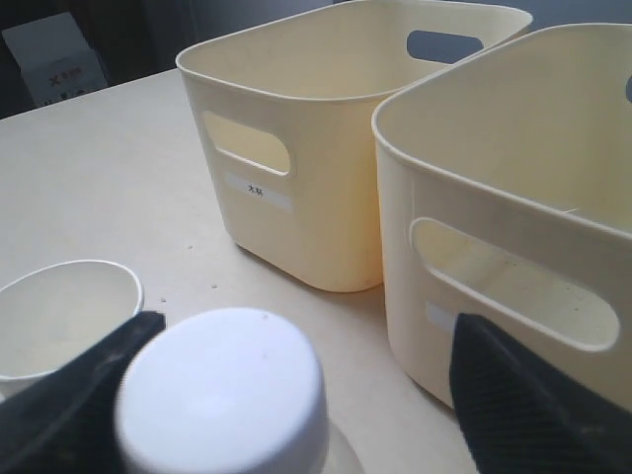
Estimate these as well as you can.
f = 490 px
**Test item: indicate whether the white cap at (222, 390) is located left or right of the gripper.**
left

